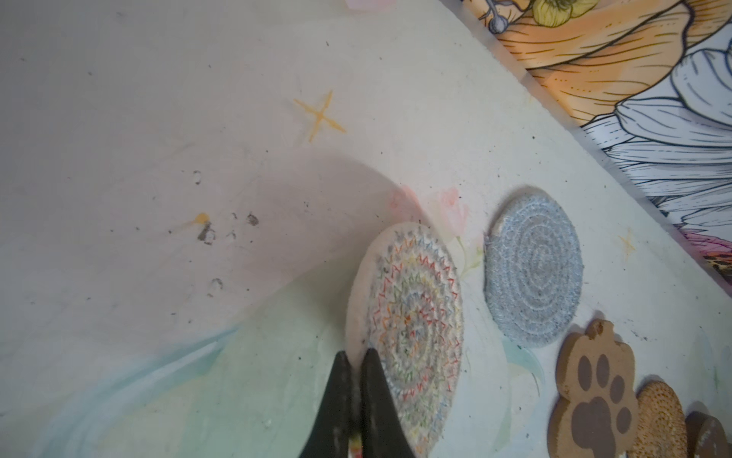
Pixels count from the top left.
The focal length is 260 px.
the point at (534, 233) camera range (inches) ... 7.9
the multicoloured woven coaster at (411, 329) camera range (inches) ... 4.6
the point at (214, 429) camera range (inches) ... 4.3
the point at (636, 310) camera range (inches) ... 10.1
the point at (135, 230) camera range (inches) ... 4.1
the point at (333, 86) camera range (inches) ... 5.7
